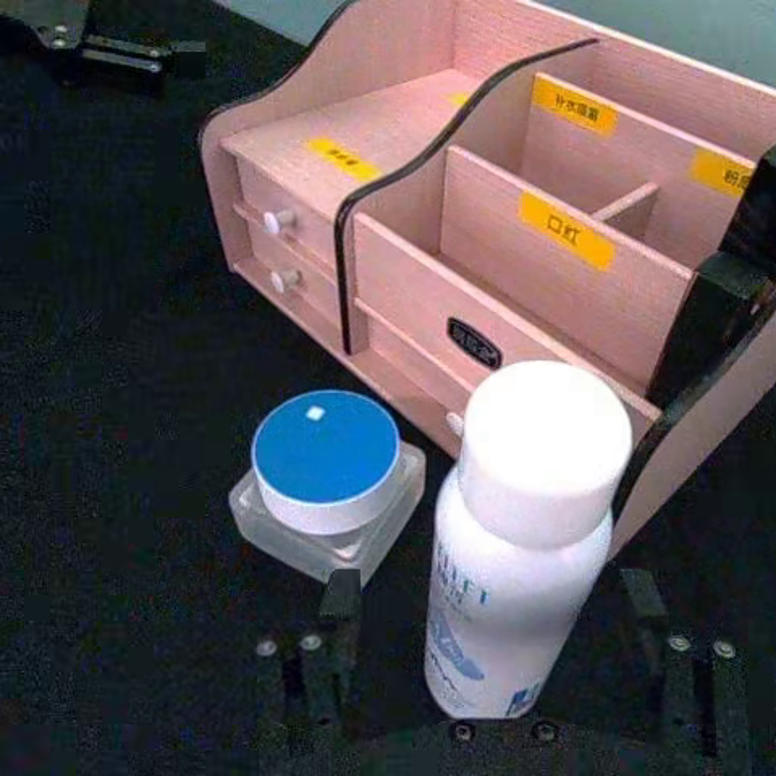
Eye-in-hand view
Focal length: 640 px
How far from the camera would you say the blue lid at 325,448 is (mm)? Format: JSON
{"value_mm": 232}
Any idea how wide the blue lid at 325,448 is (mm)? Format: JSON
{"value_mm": 53}
